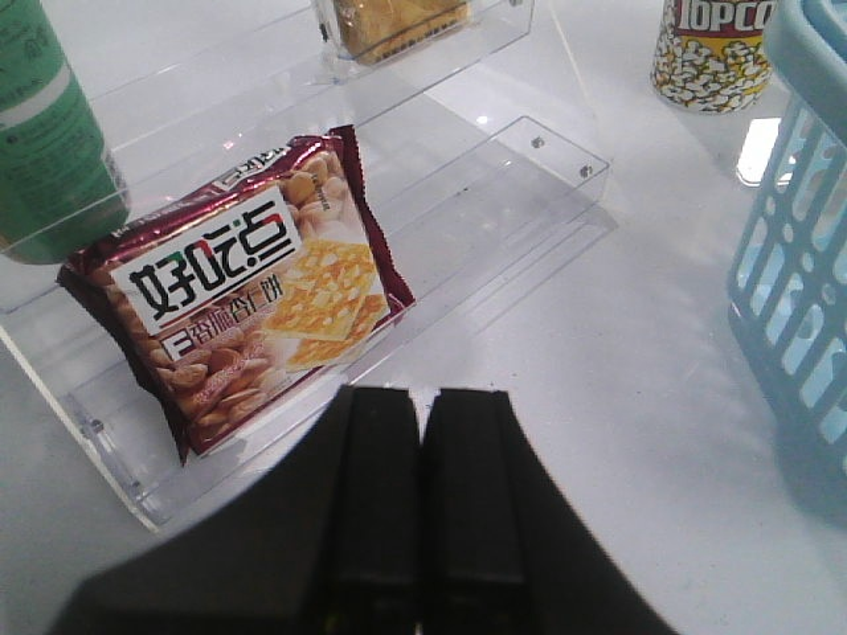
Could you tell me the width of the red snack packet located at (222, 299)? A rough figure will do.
14 centimetres
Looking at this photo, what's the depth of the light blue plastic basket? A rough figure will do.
32 centimetres
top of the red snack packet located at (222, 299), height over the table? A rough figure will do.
13 centimetres
